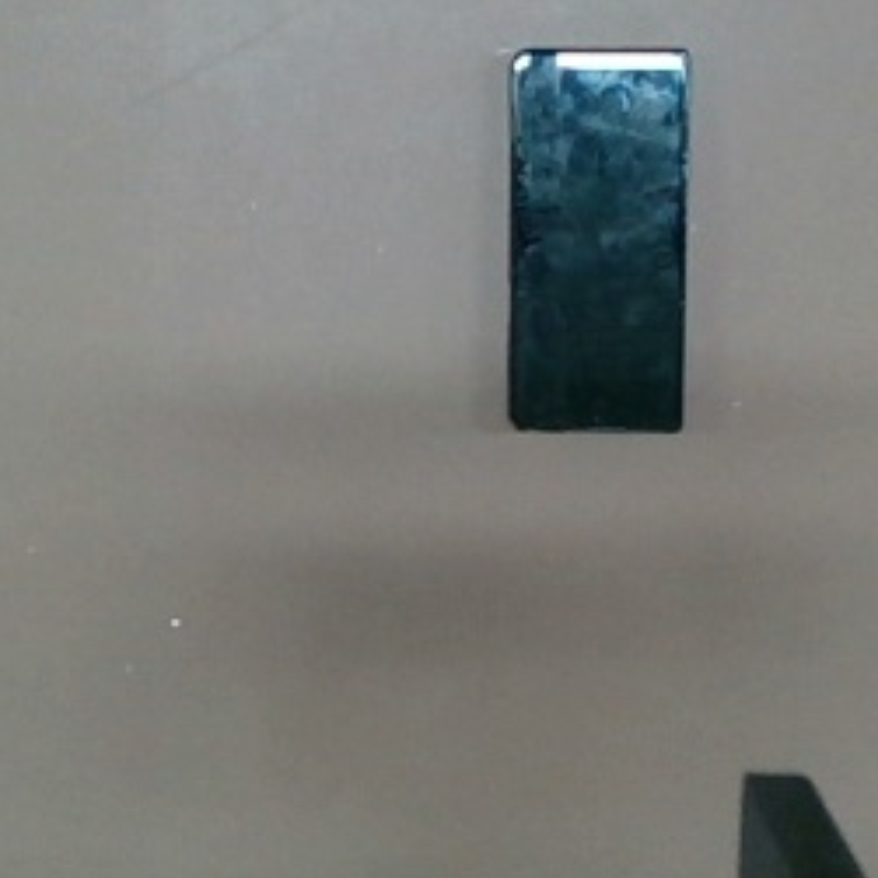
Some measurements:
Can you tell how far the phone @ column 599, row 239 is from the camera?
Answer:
55.4cm
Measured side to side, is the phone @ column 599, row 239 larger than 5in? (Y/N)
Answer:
N
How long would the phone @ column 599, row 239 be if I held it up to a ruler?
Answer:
15.4cm
